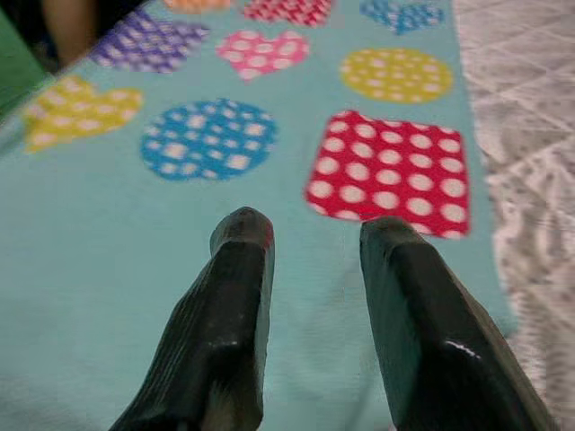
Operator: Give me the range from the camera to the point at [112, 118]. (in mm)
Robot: 381 mm
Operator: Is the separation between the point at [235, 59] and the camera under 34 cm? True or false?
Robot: False
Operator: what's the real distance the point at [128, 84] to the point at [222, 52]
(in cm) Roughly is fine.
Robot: 13 cm
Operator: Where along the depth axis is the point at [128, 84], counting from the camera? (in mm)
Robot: 424 mm
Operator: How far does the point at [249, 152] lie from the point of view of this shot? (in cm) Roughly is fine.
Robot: 35 cm
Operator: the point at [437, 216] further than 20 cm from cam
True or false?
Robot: True
